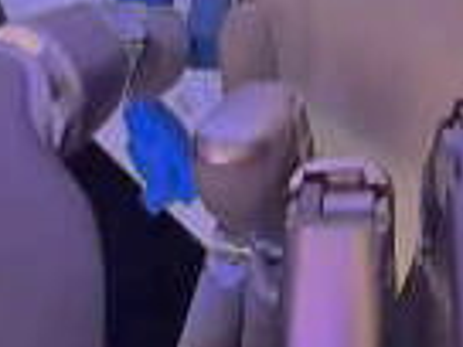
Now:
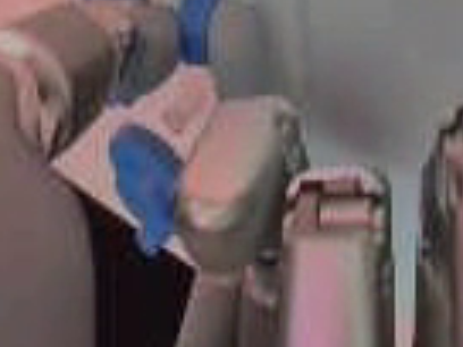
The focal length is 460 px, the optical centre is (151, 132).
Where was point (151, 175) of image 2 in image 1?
[161, 142]
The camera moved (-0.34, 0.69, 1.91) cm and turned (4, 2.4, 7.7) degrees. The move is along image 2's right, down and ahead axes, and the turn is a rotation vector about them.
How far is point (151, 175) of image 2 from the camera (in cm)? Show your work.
In image 1: (161, 142)
Lens distortion: too large to triangulate
Depth by eye ≈ 23.2 cm
